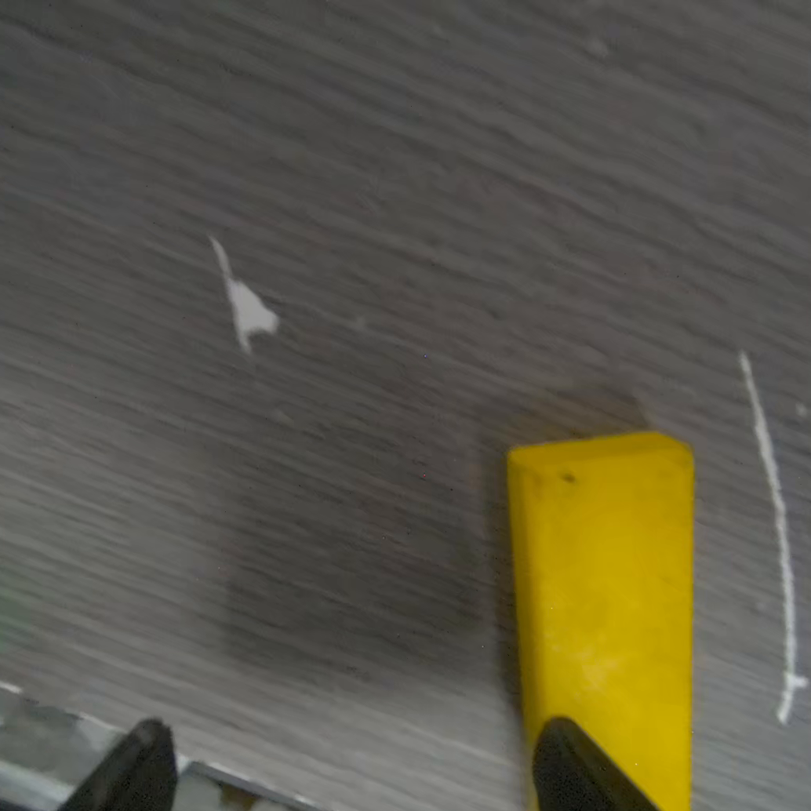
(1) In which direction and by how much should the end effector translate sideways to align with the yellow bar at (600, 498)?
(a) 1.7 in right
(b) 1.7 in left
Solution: (a)
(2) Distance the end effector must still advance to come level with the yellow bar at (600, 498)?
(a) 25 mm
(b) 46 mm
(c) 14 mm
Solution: (c)
